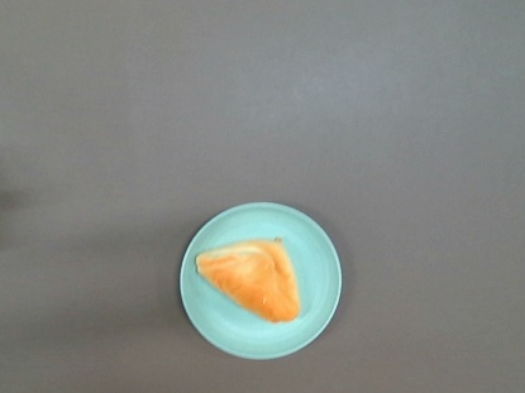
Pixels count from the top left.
Measured across, the green plate at [230, 329] comes to 8 in.
The estimated depth of the green plate at [230, 329] from the camera is 25 in.
